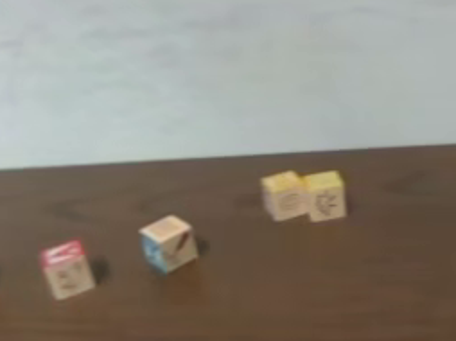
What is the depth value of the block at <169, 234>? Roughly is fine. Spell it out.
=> four hundred thirty-eight millimetres
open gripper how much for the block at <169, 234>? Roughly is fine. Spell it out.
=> forty-one millimetres
